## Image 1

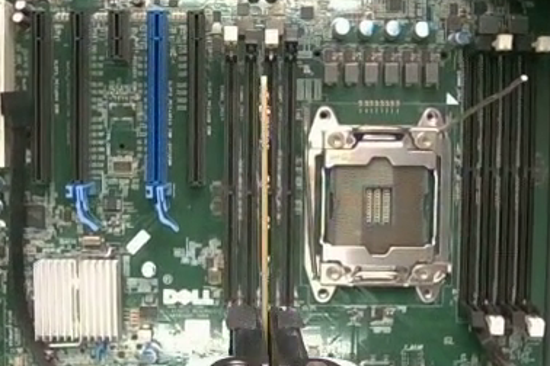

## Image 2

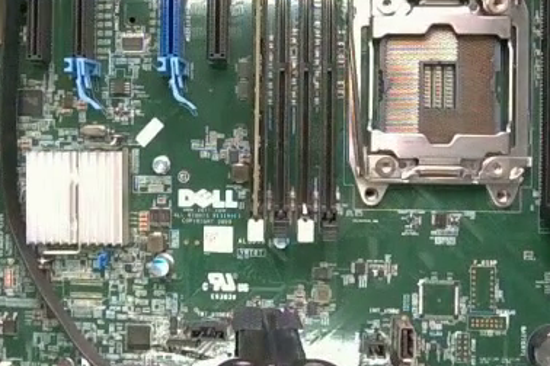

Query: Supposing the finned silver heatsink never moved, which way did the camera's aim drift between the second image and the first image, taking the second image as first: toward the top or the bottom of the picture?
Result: The top.
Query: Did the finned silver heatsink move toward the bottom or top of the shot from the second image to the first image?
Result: Bottom.
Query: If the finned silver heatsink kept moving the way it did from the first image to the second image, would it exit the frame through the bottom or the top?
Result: The top.
